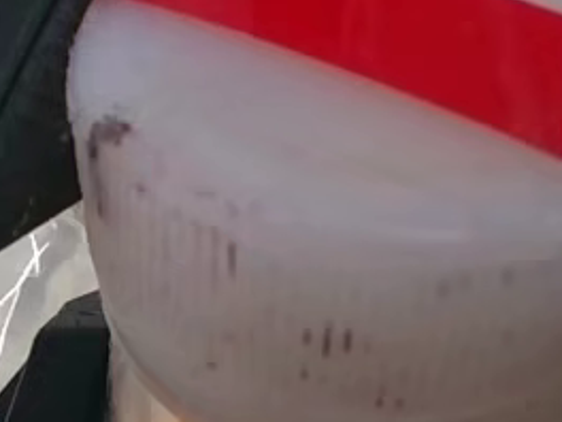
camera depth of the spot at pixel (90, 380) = 0.07 meters
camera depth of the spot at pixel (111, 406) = 0.07 meters
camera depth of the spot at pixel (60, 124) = 0.07 meters
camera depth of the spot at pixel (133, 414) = 0.07 meters
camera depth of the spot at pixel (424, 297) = 0.05 meters
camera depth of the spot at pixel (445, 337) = 0.05 meters
